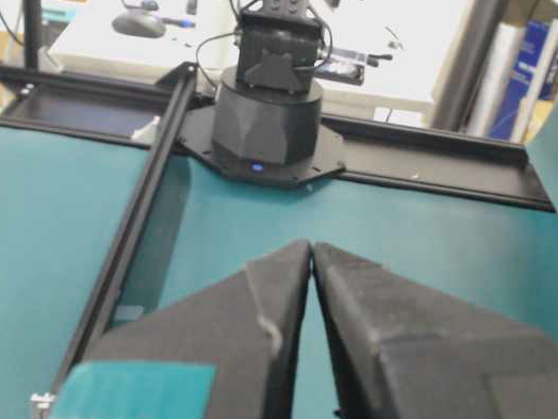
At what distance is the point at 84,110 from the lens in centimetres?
91.8

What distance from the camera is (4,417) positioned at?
18.11 inches

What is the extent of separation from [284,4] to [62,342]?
0.439 metres

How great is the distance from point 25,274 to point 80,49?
77.1 cm

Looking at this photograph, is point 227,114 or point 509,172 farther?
point 509,172

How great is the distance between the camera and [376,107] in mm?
1409

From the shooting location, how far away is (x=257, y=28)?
2.569ft

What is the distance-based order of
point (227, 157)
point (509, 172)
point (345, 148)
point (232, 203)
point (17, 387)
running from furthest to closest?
point (509, 172) > point (345, 148) > point (227, 157) > point (232, 203) > point (17, 387)

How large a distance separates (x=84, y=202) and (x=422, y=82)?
3.264 feet

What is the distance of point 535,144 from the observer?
1064 mm

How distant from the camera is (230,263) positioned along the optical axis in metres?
0.659

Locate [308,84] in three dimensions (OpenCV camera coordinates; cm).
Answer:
(3.5, -14.8, 82.9)

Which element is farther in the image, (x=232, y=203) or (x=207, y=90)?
(x=207, y=90)

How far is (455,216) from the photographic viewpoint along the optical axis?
2.693 ft

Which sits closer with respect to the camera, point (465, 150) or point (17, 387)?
point (17, 387)

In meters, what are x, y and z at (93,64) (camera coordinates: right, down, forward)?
(-0.333, -0.260, 1.257)

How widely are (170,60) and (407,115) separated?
20.41 inches

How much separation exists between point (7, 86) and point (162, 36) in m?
0.488

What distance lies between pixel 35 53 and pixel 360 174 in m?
0.510

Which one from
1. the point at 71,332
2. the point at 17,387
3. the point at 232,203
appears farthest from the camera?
the point at 232,203

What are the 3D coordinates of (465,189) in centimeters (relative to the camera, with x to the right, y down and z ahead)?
(24.0, -2.6, 88.5)

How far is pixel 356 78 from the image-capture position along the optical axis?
1434 mm

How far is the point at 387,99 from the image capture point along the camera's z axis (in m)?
1.405
